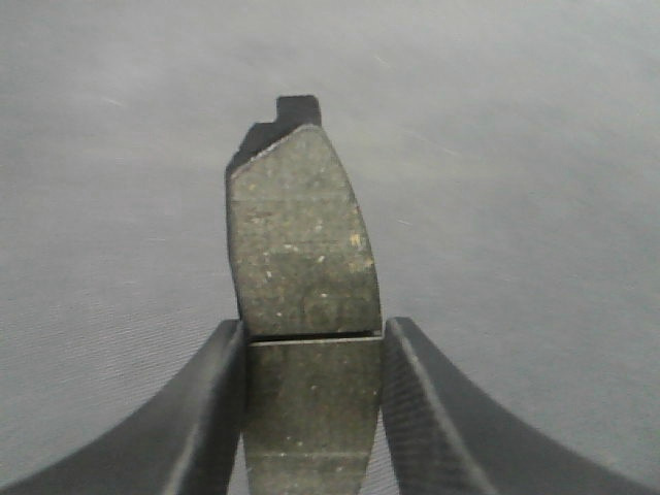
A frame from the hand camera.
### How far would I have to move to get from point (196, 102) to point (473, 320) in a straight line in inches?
12.6 in.

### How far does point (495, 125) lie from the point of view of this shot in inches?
20.0 in.

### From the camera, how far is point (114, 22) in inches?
22.2 in.

